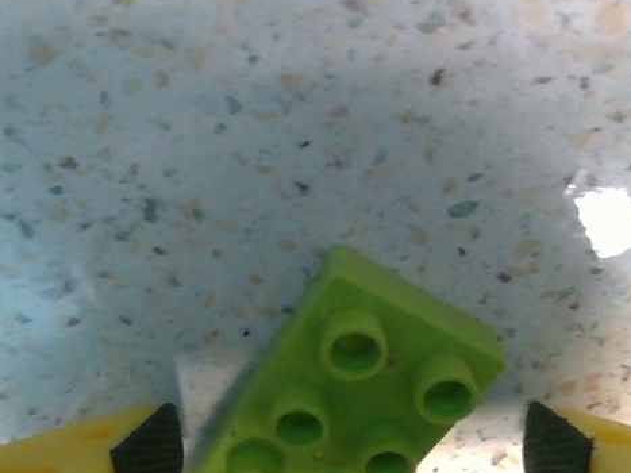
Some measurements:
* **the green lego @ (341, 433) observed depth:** 8.5 cm
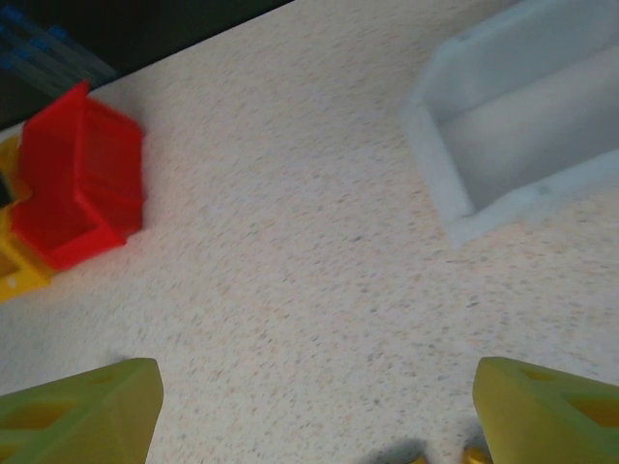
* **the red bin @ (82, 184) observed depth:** 37.0 cm
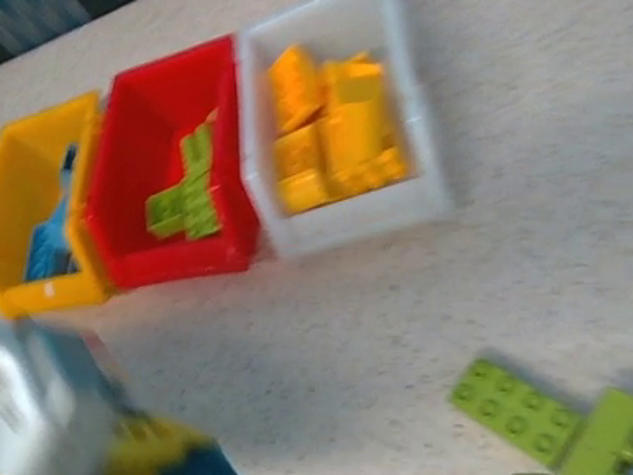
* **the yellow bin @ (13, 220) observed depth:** 56.1 cm
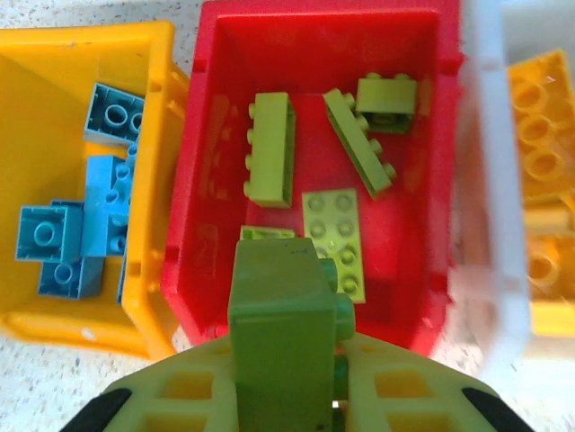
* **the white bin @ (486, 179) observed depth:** 14.0 cm
